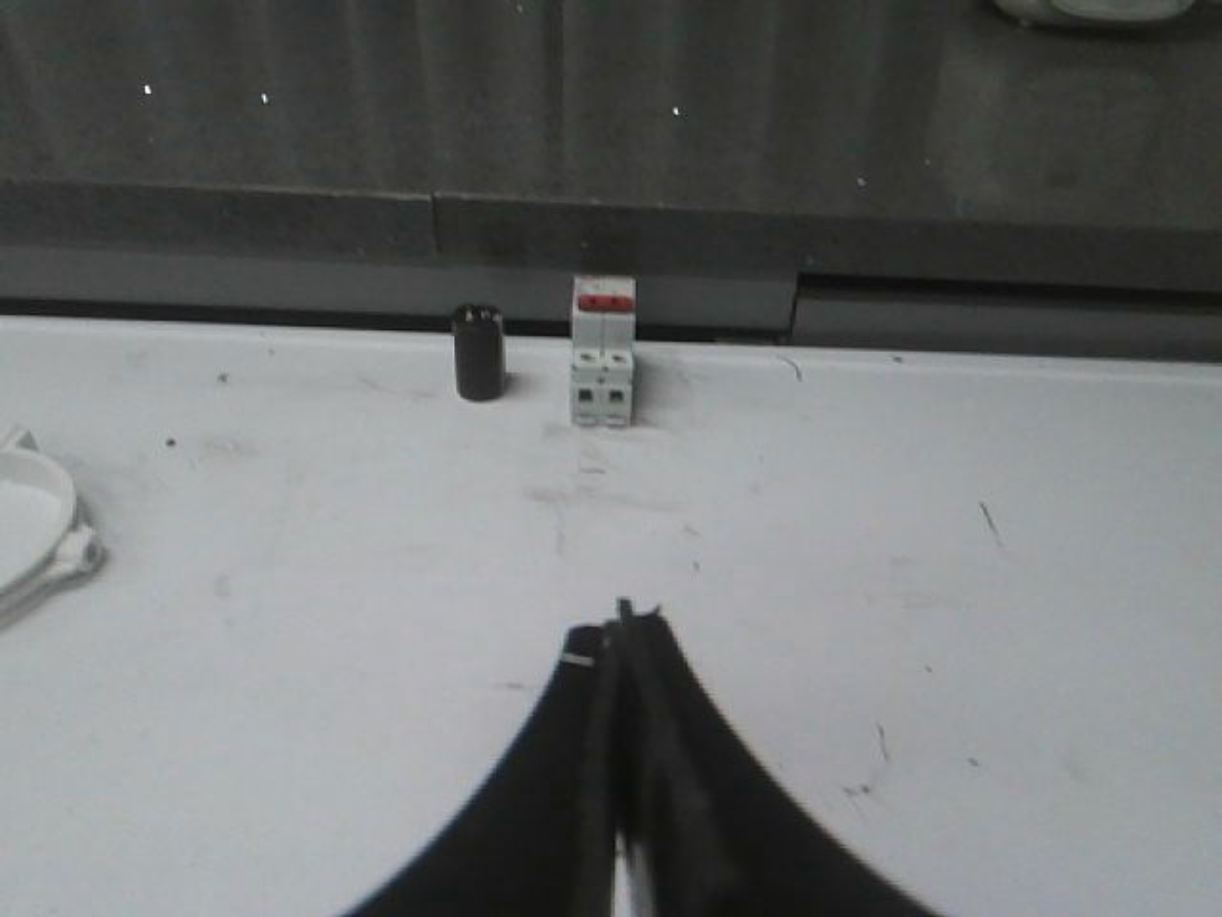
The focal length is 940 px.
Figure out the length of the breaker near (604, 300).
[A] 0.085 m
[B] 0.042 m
A
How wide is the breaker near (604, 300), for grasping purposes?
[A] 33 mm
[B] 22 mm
A
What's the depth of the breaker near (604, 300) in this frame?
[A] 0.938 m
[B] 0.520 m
B
